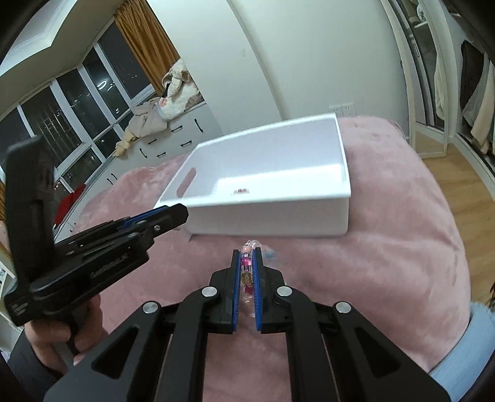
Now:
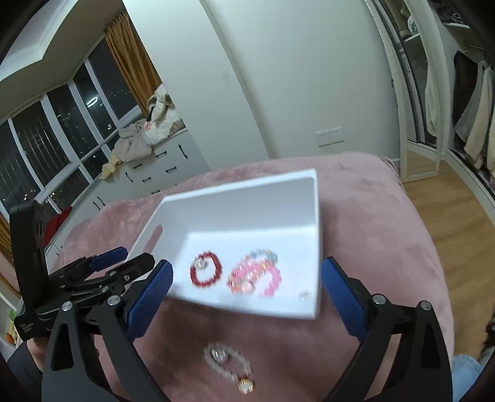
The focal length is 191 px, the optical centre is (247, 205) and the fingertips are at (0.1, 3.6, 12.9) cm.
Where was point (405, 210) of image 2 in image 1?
[410, 154]
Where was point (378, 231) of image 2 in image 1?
[389, 166]
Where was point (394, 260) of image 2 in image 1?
[404, 186]
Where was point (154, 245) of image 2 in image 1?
[185, 189]
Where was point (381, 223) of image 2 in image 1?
[391, 161]
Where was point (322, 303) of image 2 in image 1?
[348, 220]
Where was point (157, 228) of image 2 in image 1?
[190, 172]
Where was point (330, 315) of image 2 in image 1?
[357, 229]
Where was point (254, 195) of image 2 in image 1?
[284, 134]
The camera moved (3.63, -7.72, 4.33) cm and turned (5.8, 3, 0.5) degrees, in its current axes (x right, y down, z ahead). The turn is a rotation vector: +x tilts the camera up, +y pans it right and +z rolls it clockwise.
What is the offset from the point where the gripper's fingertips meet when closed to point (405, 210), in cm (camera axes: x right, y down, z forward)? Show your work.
Match in image 1: (410, 154)
Lens distortion: too large to triangulate
Estimated depth ~ 22.3 cm
Right of the camera ~ 24.9 cm
Down from the camera ~ 0.7 cm
Offset = (right, down, depth) - fingertips = (24.9, 0.7, 22.3) - (0.1, 3.6, 12.9) = (24.8, -2.9, 9.4) cm
Is that point where the fingertips would close? no
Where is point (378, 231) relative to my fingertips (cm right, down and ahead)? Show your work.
Match in image 1: (389, 166)
Lens distortion: too large to triangulate
Estimated depth ~ 21.6 cm
Right of the camera ~ 18.1 cm
Down from the camera ~ 3.6 cm
Offset = (right, down, depth) - fingertips = (18.1, 3.6, 21.6) - (0.1, 3.6, 12.9) = (18.0, 0.0, 8.7) cm
Is that point where the fingertips would close? no
